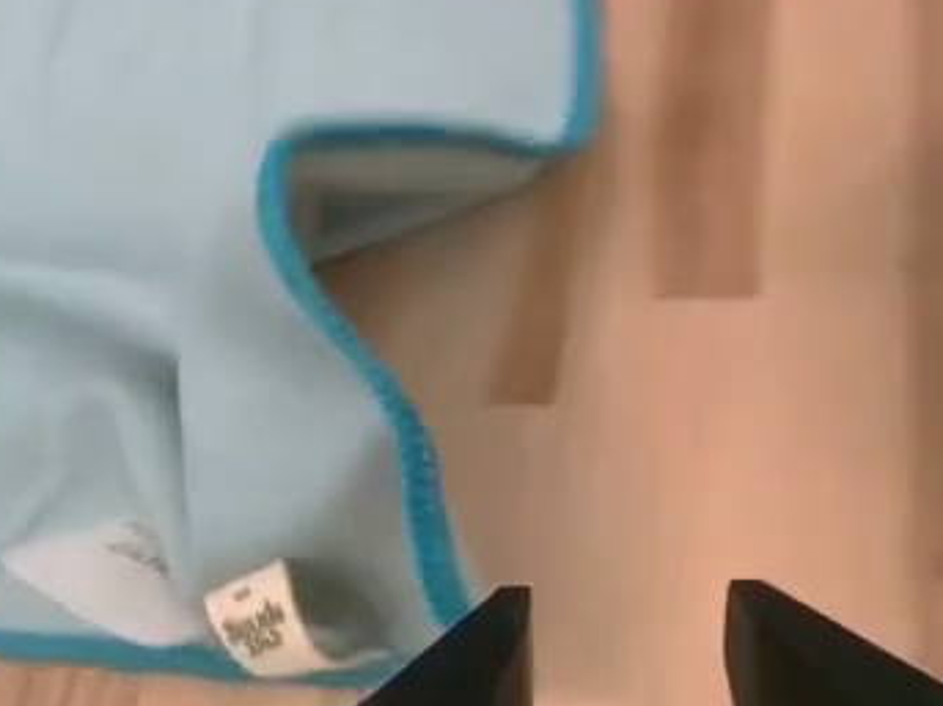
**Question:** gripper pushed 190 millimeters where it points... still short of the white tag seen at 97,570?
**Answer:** no

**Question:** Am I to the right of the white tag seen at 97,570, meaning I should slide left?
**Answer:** yes

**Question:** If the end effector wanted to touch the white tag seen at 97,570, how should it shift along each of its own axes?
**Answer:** left: 116 millimeters, down: 39 millimeters, forward: 93 millimeters

